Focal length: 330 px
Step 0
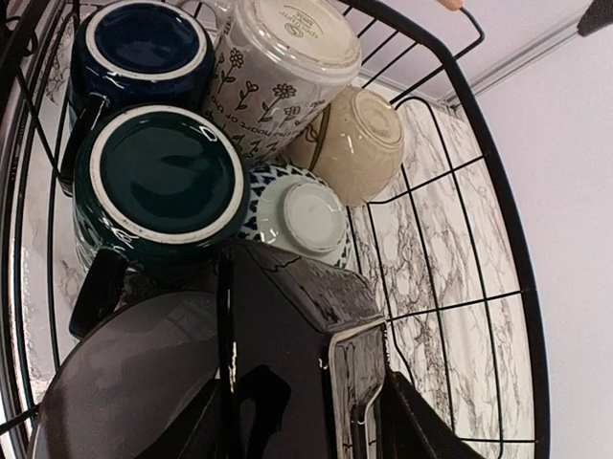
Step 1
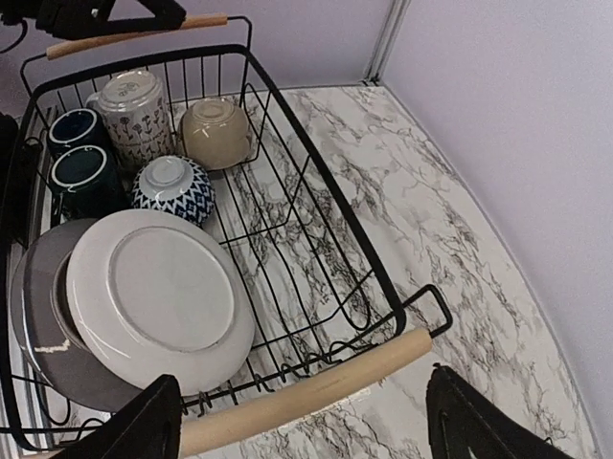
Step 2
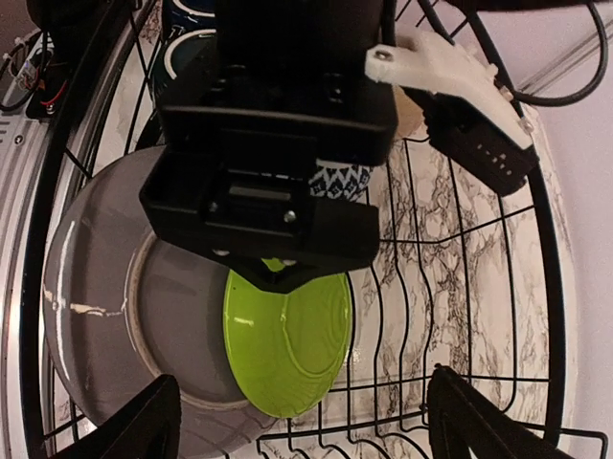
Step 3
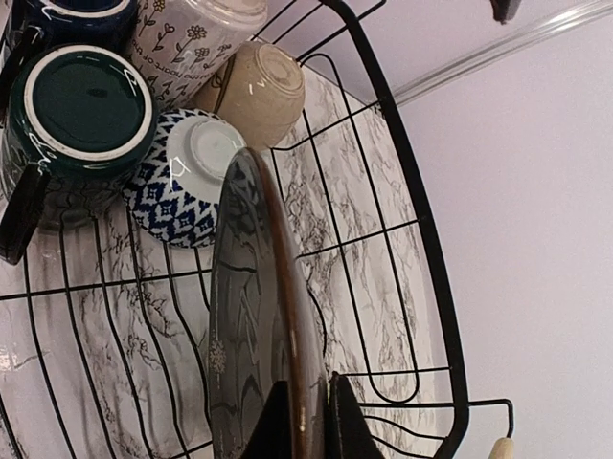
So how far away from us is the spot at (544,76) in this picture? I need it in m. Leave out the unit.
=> 0.461
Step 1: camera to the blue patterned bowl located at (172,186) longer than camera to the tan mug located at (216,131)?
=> Nope
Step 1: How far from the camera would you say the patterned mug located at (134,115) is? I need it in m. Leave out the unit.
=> 0.339
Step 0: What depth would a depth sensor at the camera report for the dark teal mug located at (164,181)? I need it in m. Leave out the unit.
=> 0.128
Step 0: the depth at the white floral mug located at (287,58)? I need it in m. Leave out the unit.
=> 0.160
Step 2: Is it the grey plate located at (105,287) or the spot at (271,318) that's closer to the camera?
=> grey plate located at (105,287)
